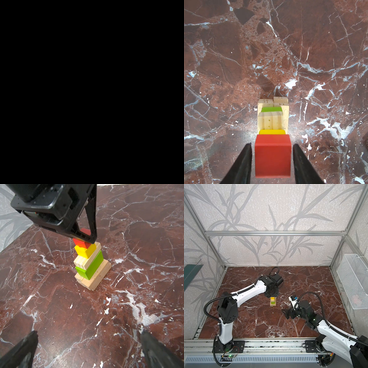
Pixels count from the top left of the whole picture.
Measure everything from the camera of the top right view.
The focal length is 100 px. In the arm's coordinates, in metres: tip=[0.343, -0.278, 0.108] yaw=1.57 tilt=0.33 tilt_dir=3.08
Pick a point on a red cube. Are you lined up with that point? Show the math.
Red cube: at (273, 157)
Going straight down, the gripper lands at: (272, 151)
Gap right in the image: about 0.001 m
Gap up in the image: about 0.003 m
Image right, in the arm's axes = (cos(yaw), sin(yaw)) = (cos(1.57), sin(1.57)) = (0.001, 1.000)
Image up, in the arm's axes = (-sin(yaw), cos(yaw)) = (-1.000, 0.001)
Move = gap right * image right + gap up * image up = 0.001 * (0.001, 1.000) + 0.003 * (-1.000, 0.001) = (-0.003, 0.001) m
Target = tip + move = (0.343, -0.278) + (-0.003, 0.001) = (0.340, -0.277) m
Length of the move = sqrt((-0.003)^2 + 0.001^2) = 0.003 m
Lined up (within 0.02 m)? 0.003 < 0.02, so yes
